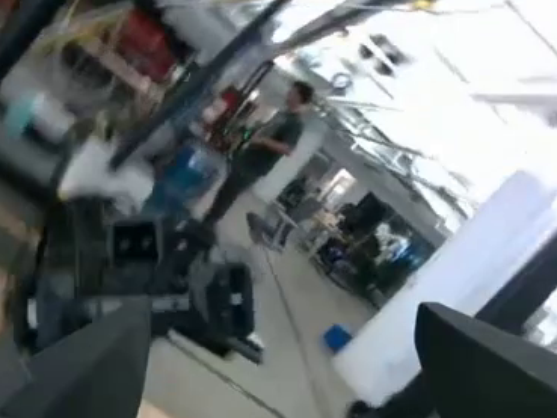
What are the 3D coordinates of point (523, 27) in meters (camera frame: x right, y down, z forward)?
(1.908, -1.416, 4.055)

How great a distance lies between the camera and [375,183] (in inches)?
204.77

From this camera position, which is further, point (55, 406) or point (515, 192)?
point (515, 192)

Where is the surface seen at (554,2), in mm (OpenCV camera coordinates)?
(2043, -1532, 3867)

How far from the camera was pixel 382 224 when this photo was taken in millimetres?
5360

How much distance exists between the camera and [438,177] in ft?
16.439

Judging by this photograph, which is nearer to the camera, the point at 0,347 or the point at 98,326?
the point at 98,326

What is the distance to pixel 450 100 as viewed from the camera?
481.1cm

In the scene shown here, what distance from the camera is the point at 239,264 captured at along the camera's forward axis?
407 mm

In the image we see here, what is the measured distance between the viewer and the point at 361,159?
16.669 feet

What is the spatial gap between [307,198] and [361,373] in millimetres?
1881

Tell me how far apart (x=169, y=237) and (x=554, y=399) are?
0.393 meters

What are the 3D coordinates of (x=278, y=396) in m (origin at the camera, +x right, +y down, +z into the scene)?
(-0.003, 1.223, 3.133)

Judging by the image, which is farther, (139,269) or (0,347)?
(0,347)

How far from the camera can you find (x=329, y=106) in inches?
194.08

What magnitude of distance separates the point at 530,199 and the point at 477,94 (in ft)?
3.865

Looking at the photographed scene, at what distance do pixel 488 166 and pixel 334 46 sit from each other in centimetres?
188.3

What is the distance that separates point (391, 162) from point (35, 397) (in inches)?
201.99

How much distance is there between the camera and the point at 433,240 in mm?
5223

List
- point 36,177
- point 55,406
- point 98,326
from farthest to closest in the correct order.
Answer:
point 36,177, point 98,326, point 55,406

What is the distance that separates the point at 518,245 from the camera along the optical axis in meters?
4.073

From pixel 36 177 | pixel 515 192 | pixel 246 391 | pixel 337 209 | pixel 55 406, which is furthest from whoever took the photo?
pixel 337 209

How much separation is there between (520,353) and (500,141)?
5247 millimetres
